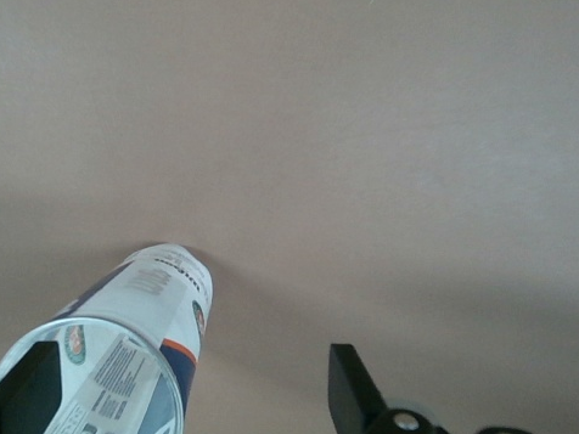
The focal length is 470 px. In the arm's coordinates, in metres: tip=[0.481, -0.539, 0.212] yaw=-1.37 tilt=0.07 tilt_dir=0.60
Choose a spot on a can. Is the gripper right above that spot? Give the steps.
Can: pixel (129, 337)
Where the gripper would land: (219, 265)
Offset right in the image: about -0.028 m
Offset up in the image: about 0.006 m, ignoring height (the point only appears below the landing spot because of the viewpoint)
Image right, in the arm's axes = (cos(yaw), sin(yaw)) = (cos(-1.37), sin(-1.37)) = (0.199, -0.980)
Image up, in the arm's axes = (-sin(yaw), cos(yaw)) = (0.980, 0.199)
Move = offset right * image right + offset up * image up = -0.028 * (0.199, -0.980) + 0.006 * (0.980, 0.199) = (0.000, 0.029) m
Goal = tip + move = (0.481, -0.539) + (0.000, 0.029) = (0.481, -0.510) m
Length of the move = sqrt(0.000^2 + 0.029^2) = 0.029 m
Lined up (within 0.02 m)? 0.029 >= 0.02, so no
